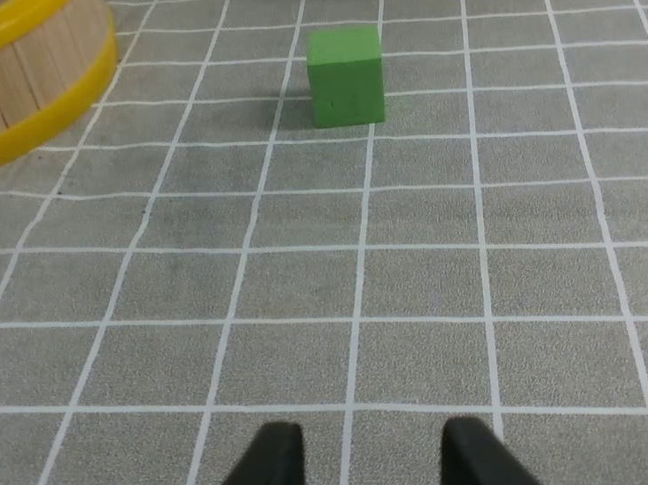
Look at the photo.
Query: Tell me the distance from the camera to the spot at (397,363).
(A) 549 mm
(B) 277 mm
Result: (B)
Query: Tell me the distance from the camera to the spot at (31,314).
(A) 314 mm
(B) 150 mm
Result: (A)
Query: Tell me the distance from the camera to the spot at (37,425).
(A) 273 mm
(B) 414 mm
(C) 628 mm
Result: (A)
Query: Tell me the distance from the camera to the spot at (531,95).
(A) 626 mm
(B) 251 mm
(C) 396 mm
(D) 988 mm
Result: (C)
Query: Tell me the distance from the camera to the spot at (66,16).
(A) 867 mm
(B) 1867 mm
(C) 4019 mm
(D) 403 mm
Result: (D)
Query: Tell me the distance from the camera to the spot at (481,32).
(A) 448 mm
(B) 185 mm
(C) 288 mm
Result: (A)
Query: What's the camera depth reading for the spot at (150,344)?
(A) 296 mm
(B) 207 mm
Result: (A)
